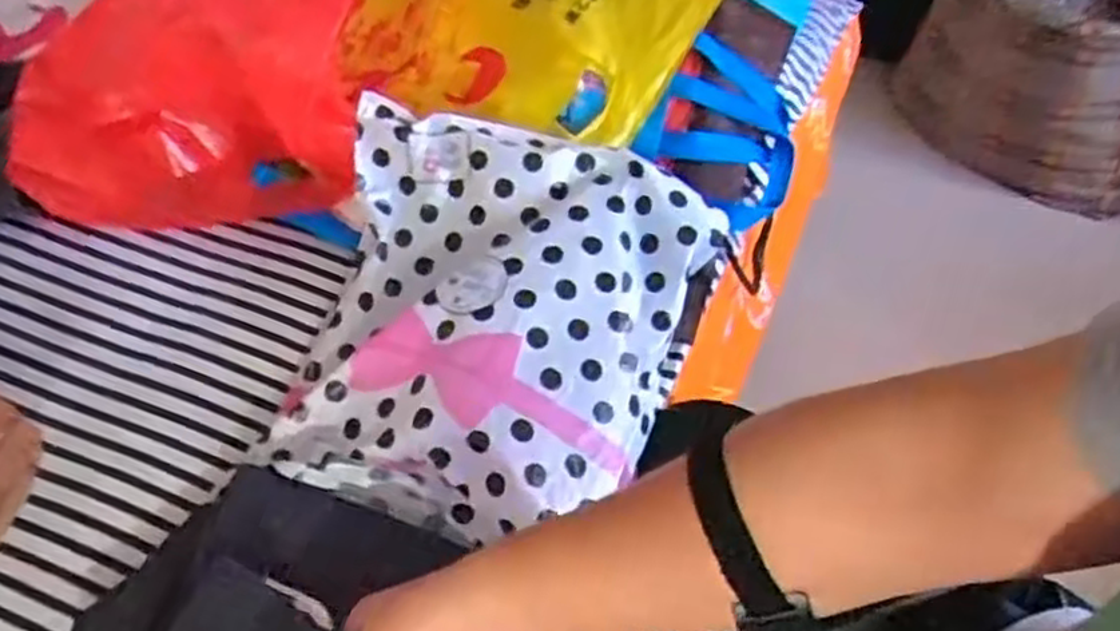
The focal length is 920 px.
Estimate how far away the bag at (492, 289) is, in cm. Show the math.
Edges: (553, 137), (438, 532)
Actual span ≈ 31.9 cm
Span in pixels = √((553 - 438)² + (532 - 137)²) = 411 px
Depth = focal length · actual span / span in pixels = 920 · 31.9 / 411 = 71.4 cm
